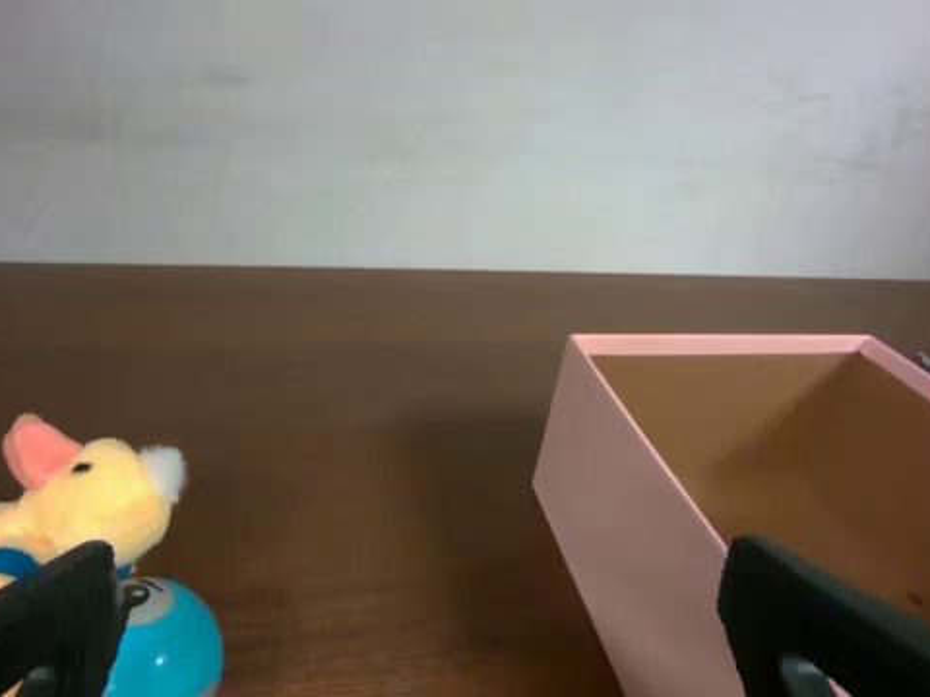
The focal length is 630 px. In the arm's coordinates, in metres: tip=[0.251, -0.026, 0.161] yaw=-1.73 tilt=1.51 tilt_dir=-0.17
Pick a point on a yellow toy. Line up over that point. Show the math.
Yellow toy: at (101, 494)
Where the gripper would land: below the image
Offset right in the image: about -0.112 m
Offset up in the image: about 0.113 m
Image right, in the arm's axes = (cos(yaw), sin(yaw)) = (cos(-1.73), sin(-1.73)) = (-0.159, -0.987)
Image up, in the arm's axes = (-sin(yaw), cos(yaw)) = (0.987, -0.159)
Move = offset right * image right + offset up * image up = -0.112 * (-0.159, -0.987) + 0.113 * (0.987, -0.159) = (0.129, 0.093) m
Target = tip + move = (0.251, -0.026) + (0.129, 0.093) = (0.380, 0.067) m
Distance to move = sqrt(0.129^2 + 0.093^2) = 0.159 m
Already lined up (within 0.02 m)? 0.159 >= 0.02, so no
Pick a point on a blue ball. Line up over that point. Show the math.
Blue ball: at (169, 657)
Where the gripper would land: below the image
Offset right in the image: about -0.073 m
Offset up in the image: about 0.064 m
Image right, in the arm's axes = (cos(yaw), sin(yaw)) = (cos(-1.73), sin(-1.73)) = (-0.159, -0.987)
Image up, in the arm's axes = (-sin(yaw), cos(yaw)) = (0.987, -0.159)
Move = offset right * image right + offset up * image up = -0.073 * (-0.159, -0.987) + 0.064 * (0.987, -0.159) = (0.075, 0.062) m
Target = tip + move = (0.251, -0.026) + (0.075, 0.062) = (0.326, 0.036) m
Distance to move = sqrt(0.075^2 + 0.062^2) = 0.097 m
Already lined up (within 0.02 m)? 0.097 >= 0.02, so no
